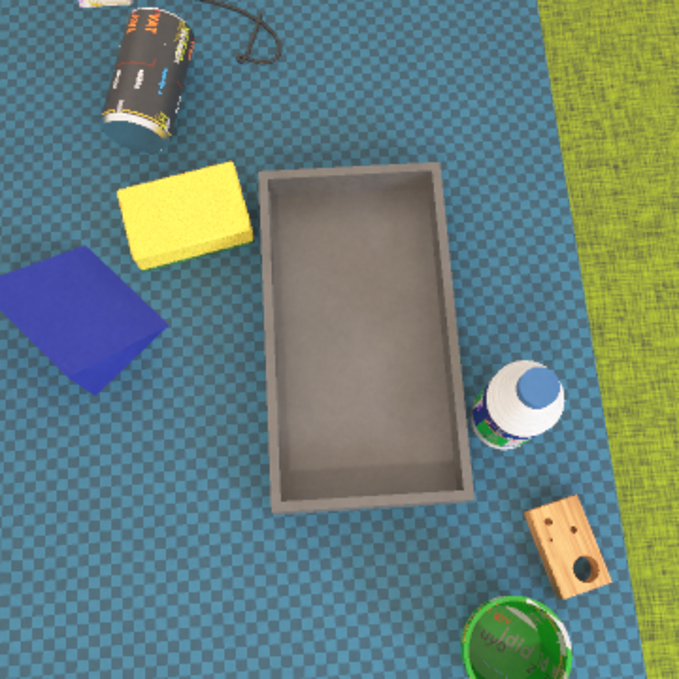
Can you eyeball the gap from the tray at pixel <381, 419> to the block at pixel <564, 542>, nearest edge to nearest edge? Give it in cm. About 5.1 centimeters.
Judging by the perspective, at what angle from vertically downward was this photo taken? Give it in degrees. About 15°.
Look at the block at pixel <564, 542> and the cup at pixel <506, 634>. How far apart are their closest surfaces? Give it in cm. About 2.2 centimeters.
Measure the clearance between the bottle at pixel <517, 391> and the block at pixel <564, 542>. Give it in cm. About 5.5 centimeters.
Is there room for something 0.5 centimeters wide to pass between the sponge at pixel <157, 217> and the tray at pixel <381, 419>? Yes.
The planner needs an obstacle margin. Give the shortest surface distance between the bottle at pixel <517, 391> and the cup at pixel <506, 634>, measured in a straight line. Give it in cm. About 12.2 centimeters.
